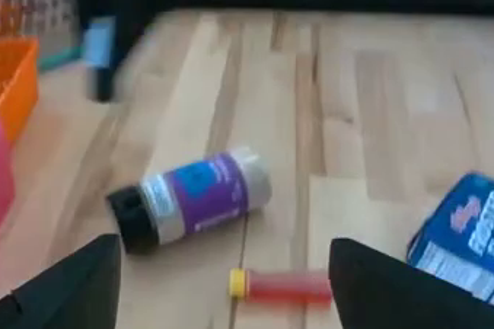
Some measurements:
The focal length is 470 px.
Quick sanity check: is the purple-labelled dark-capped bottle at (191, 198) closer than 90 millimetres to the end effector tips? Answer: No
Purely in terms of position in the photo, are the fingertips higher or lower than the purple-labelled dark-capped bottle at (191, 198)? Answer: Lower
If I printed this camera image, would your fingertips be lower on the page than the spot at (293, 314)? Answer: No
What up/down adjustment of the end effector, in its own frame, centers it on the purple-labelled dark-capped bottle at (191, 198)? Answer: 67 millimetres down
